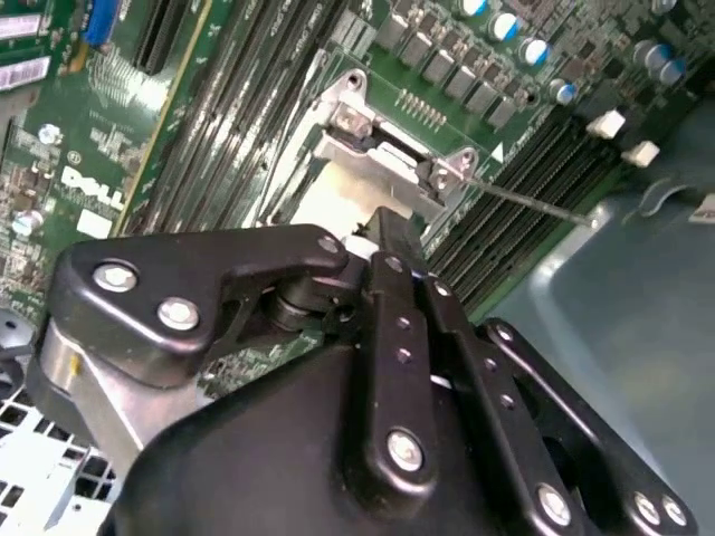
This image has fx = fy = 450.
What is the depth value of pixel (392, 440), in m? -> 0.062 m
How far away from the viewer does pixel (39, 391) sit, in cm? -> 7.8 cm
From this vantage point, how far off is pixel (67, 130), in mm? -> 176 mm
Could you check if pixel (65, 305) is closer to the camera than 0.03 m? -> No
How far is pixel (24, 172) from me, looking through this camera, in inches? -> 7.2 in
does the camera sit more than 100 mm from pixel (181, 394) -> No
